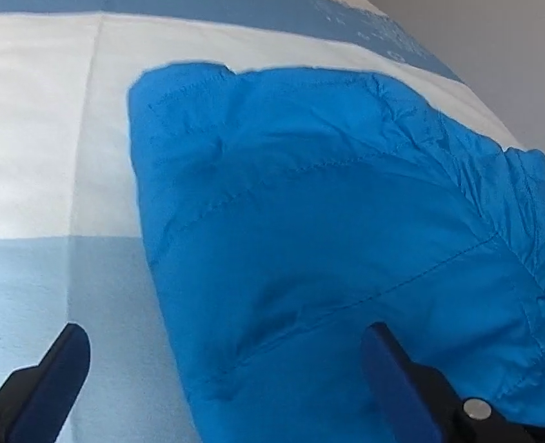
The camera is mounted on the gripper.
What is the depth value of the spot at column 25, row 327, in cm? 15.6 cm.
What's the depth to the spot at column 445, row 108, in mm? 500 mm.
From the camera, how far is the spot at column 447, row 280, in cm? 16.2 cm.
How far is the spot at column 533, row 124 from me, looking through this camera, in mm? 970 mm.
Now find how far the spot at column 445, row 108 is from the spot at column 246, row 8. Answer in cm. 31.5 cm.
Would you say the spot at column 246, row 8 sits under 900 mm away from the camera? Yes.
